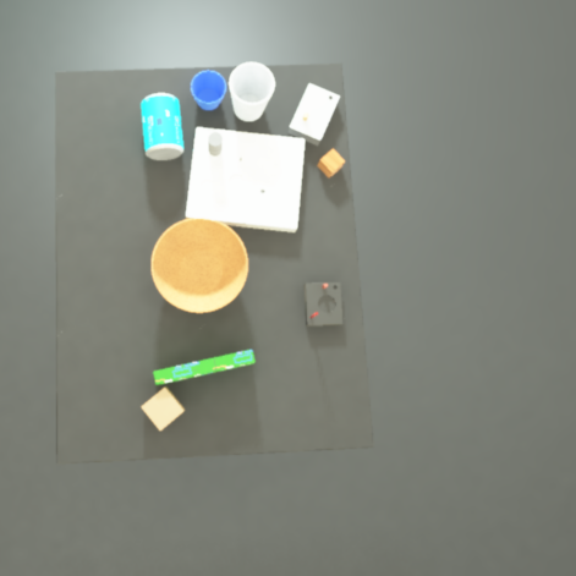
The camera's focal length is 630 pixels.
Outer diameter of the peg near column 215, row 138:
29 millimeters
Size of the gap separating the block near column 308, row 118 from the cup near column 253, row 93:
61 millimeters
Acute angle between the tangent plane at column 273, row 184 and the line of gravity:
90°
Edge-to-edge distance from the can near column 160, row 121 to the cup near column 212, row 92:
31 millimeters
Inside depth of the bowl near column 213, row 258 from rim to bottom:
72 millimeters
